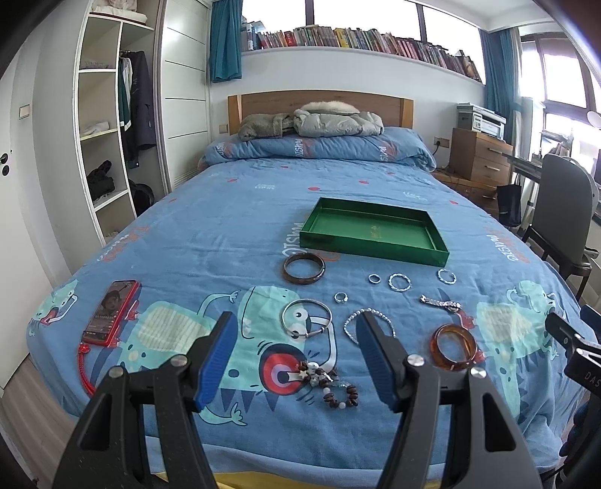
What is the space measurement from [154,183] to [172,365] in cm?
169.9

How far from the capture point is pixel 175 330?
295 mm

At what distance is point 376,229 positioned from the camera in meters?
0.520

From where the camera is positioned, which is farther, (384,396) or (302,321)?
(302,321)

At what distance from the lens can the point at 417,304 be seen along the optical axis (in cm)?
31.8

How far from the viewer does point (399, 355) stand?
7.8cm

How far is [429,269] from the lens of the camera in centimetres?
38.6

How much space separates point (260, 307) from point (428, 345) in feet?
0.811

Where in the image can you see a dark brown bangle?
(303,267)

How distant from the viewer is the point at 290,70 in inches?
58.29

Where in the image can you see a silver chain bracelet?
[351,323]

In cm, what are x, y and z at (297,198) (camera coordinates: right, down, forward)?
(0.0, -17.0, 70.4)

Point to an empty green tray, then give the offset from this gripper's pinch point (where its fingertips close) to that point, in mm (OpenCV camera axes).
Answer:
(409, 248), offset (207, -45, 263)

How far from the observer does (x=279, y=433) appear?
0.186 meters

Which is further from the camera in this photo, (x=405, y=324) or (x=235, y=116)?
(x=235, y=116)

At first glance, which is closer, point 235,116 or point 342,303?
point 342,303

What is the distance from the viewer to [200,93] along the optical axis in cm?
149.9

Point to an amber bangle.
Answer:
(453, 347)

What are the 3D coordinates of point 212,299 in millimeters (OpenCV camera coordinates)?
(-137, 73, 346)

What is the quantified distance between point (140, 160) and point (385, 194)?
156.2cm

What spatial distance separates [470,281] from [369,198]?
45.2cm

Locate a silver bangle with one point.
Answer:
(307,318)

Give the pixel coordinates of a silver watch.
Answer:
[447,305]
